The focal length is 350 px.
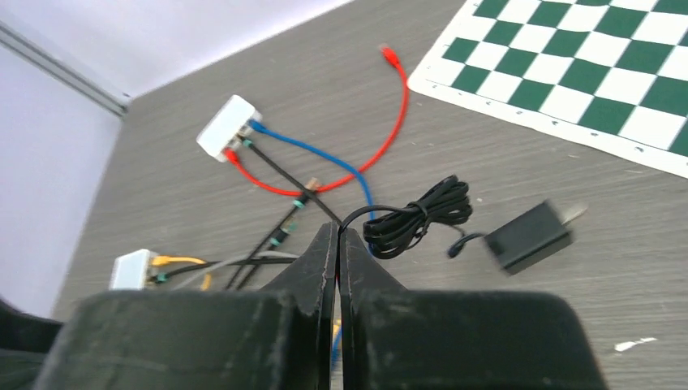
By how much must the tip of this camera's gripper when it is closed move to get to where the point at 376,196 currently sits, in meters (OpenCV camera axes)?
(0.040, -0.017, 0.268)

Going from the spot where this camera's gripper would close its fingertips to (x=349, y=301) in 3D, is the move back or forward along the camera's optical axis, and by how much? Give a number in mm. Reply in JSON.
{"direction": "back", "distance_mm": 74}

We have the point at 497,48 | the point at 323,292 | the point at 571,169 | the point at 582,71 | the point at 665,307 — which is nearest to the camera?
the point at 323,292

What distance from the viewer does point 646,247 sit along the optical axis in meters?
0.283

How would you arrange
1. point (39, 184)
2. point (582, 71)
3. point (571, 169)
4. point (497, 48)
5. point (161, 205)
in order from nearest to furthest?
point (571, 169)
point (582, 71)
point (497, 48)
point (161, 205)
point (39, 184)

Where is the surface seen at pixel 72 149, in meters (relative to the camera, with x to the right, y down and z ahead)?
(-0.592, -0.100, 0.752)

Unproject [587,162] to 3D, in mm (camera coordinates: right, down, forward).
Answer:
(229, -32, 330)

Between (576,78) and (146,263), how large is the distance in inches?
23.85

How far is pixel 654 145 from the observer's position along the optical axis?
1.016 ft

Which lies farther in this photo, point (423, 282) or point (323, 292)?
point (423, 282)

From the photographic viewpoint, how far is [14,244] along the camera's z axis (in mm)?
631

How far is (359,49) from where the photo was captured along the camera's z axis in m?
0.539

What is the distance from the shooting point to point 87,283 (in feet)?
1.963

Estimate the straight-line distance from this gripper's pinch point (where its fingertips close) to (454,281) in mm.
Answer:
227

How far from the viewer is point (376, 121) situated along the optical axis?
1.525 ft

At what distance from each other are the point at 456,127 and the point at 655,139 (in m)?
0.181

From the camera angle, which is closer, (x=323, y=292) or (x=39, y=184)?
(x=323, y=292)

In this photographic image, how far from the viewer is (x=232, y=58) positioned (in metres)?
0.697

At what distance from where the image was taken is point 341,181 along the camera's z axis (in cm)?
44.3

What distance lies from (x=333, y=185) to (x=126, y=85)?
668 mm

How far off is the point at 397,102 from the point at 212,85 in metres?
0.414

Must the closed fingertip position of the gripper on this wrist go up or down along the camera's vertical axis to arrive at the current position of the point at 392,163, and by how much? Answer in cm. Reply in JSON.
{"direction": "up", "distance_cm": 5.6}

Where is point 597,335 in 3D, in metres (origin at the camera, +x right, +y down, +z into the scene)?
(0.198, 0.109, 0.274)

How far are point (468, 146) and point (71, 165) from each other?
805 mm

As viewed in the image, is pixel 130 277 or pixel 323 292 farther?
pixel 130 277

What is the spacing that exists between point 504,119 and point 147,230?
0.565 meters

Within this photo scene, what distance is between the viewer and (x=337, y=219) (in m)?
0.423
